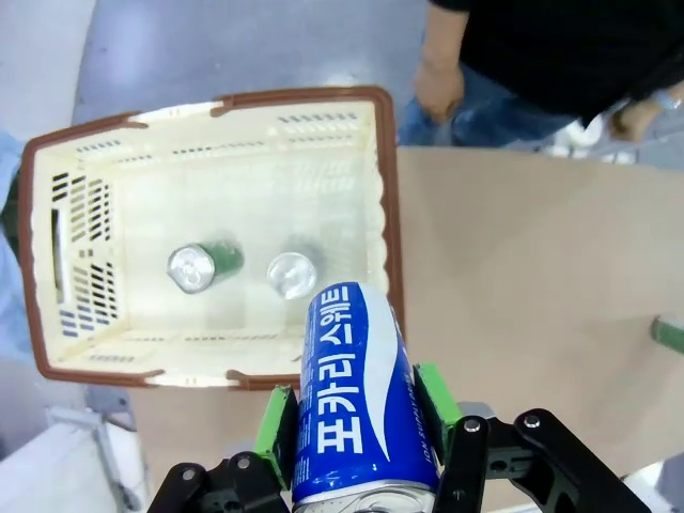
(1) quick check: pixel <90, 355> or pixel <469, 346> closer to cam?
Solution: pixel <90, 355>
(2) Measure how far pixel <90, 355> and pixel <270, 357> are from each other. Give it in centimeters. Just the number.
Solution: 21.9
(3) Depth reading at pixel <41, 94>, in centimeters? Just the number.
Solution: 102.3
(4) Let me know the depth of pixel <613, 68>. Give it in centimeters. Just the number.
Solution: 37.9
(5) Kindly provide the distance between pixel <469, 346> and pixel <613, 68>. Give it in centimeters. Just the number.
Solution: 45.1
(6) How far into the scene is pixel <428, 92>, counting from the camera, in centimeters? Just the number.
Solution: 61.1
(7) which of pixel <270, 357> and pixel <644, 356> does the camera see from farther away
Solution: pixel <644, 356>
